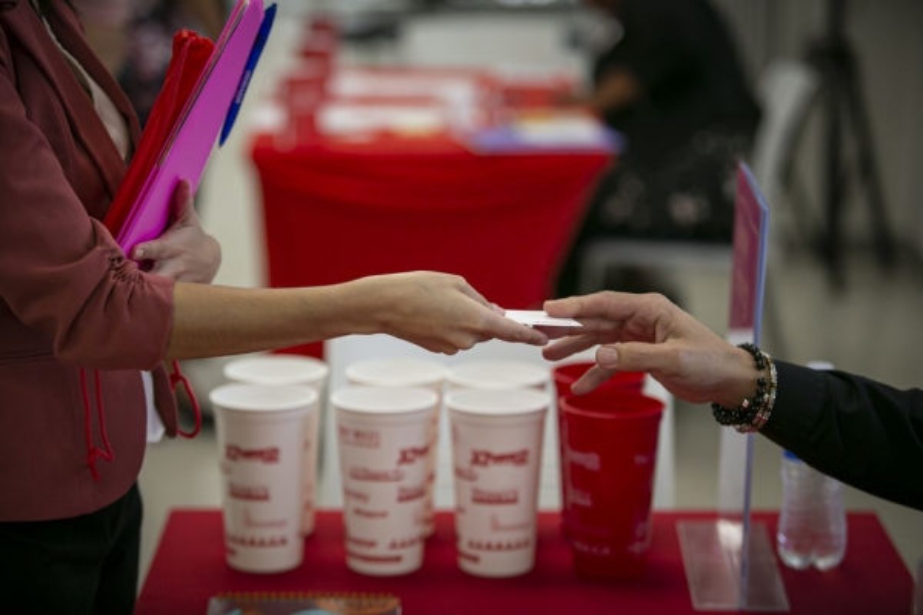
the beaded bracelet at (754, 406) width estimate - 6 centimeters
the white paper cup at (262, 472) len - 16 centimeters
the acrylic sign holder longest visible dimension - 38 centimeters
